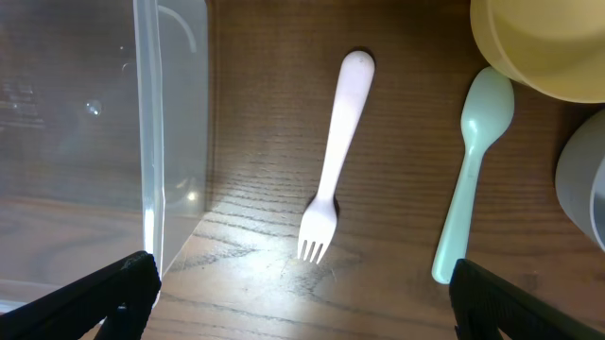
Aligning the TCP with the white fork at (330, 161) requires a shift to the right.
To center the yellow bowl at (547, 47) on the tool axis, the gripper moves 158 mm right and 61 mm up.
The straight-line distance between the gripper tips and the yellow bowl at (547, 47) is 218 mm.
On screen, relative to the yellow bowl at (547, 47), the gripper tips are lower.
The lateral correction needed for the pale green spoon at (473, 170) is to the right.
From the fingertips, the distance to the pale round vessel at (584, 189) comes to 185 mm.
